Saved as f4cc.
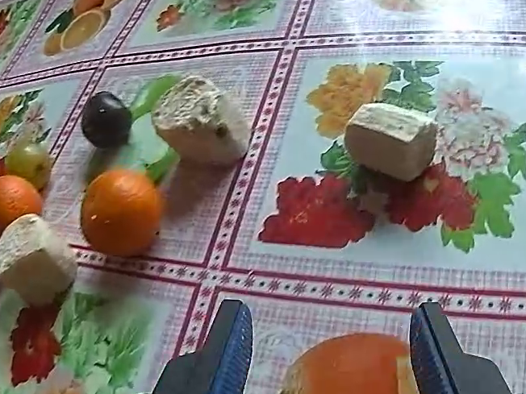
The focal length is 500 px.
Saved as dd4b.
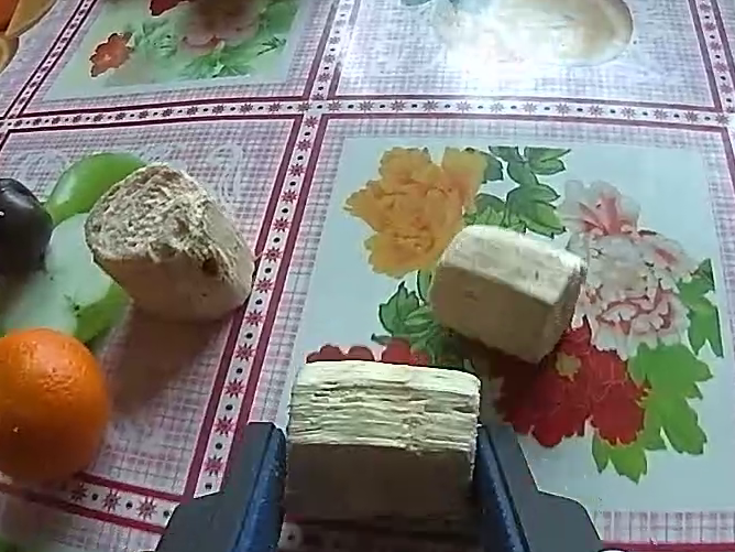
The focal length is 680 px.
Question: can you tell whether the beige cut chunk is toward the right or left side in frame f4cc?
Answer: Right.

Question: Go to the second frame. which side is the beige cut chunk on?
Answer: Left.

